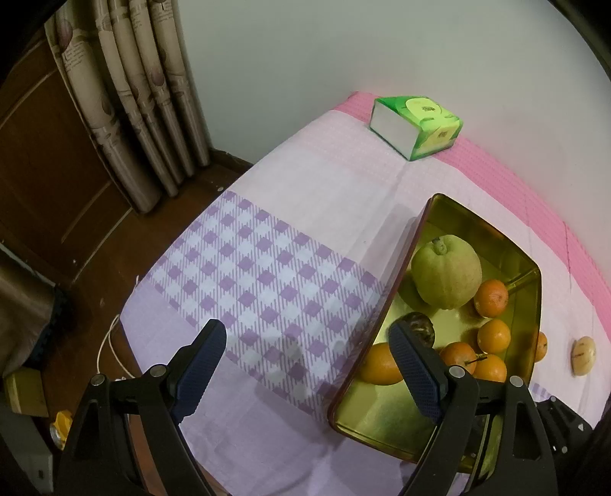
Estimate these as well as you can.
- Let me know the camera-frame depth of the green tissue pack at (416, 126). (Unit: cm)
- 26.1 cm
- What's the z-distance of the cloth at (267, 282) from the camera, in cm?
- 21.8 cm
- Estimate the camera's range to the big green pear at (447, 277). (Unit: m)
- 0.161 m
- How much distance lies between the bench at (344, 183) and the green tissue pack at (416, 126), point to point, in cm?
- 14.0 cm
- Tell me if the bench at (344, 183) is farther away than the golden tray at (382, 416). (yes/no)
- yes
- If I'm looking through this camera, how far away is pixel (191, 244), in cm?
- 23.3 cm
